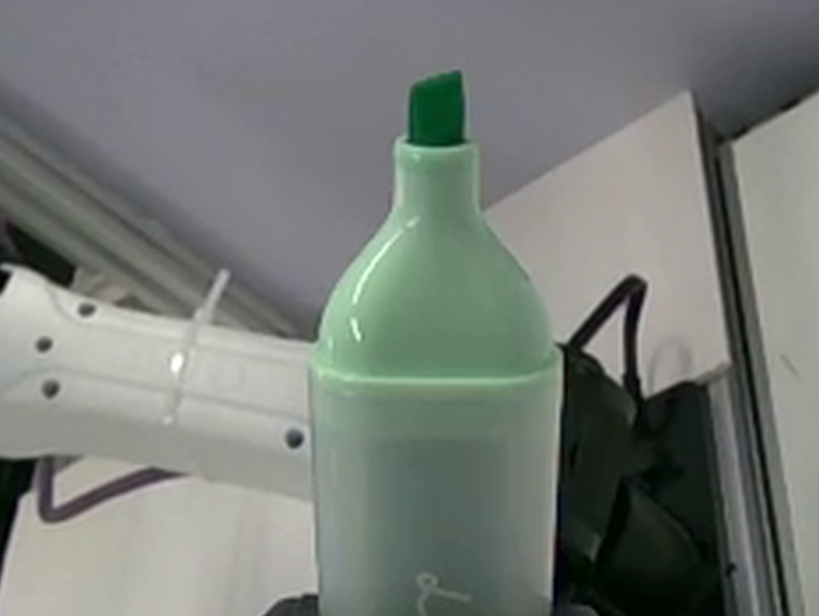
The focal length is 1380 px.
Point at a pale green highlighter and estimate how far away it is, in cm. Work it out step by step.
Pixel: (432, 362)
Endpoints: (316, 539), (551, 539)
Size in pixels = 551 - 316 = 235 px
Actual size ≈ 2.3 cm
Depth = focal length × actual size / size in pixels = 1380 × 2.3 / 235 = 13.5 cm
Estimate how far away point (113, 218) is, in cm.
78.6
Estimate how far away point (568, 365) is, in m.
0.489
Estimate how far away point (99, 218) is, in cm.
77.9
